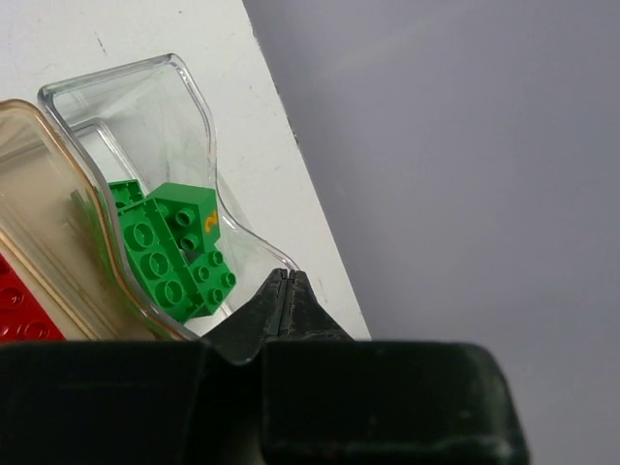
Prompt: How far the fingers are from the container located at (137, 121)? A rough figure will do. Use a full sentence.
Response: The Euclidean distance from the gripper fingertips to the container located at (137, 121) is 0.15 m.

Prompt: is it lined up with the green lego located at (188, 207) within 0.04 m or not
Response: no

Prompt: how much further forward from fingertips to the green lego located at (188, 207)
A rough figure will do. Use a full sentence.
Response: The approach depth from the fingertips to the green lego located at (188, 207) is about 0.05 m.

Prompt: Does the lego brick located at (24, 320) appear on the right-hand side relative to the gripper?
Response: no

